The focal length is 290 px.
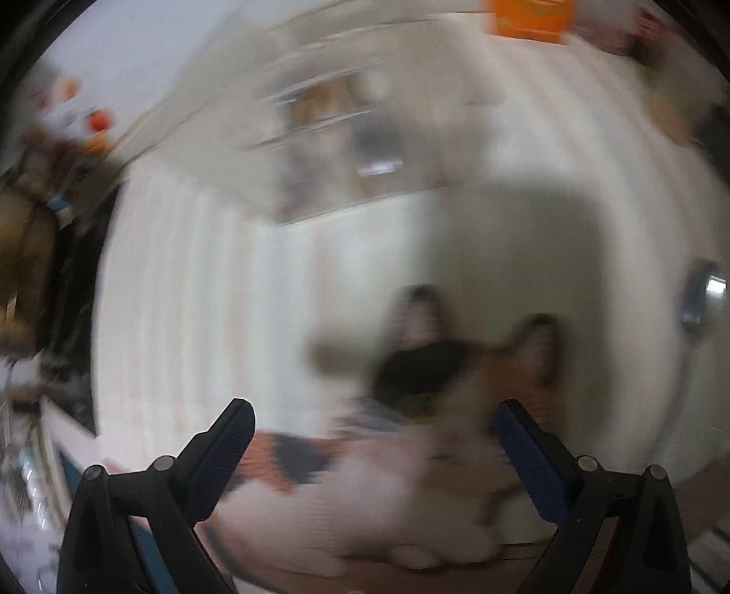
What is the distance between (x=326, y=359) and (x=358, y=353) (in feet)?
0.062

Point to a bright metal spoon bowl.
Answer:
(701, 297)

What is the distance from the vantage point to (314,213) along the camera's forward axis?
178 millimetres

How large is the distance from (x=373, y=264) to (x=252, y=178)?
7.9 cm

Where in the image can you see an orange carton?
[526,12]

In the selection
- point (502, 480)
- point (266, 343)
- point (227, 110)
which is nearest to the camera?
point (227, 110)

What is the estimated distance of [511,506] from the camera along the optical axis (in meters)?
0.104

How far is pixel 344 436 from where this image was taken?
0.140 metres

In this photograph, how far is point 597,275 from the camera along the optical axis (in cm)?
11.7

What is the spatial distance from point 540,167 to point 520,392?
0.421ft

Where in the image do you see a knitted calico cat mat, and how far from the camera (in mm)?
(419,450), 127 mm

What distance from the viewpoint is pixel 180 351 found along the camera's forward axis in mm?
196

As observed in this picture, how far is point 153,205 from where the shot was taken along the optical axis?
10.54 inches

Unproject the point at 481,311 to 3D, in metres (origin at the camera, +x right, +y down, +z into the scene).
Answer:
(0.056, 0.006, 0.134)

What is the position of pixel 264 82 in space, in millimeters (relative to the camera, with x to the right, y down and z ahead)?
(-36, -77, 79)

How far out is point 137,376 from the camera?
213mm

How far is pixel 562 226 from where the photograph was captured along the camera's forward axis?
0.129m

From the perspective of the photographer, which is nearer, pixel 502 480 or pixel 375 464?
pixel 502 480

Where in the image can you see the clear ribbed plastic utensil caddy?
(337,134)

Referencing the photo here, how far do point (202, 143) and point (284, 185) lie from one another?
2.07 inches

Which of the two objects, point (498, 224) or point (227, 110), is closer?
point (227, 110)
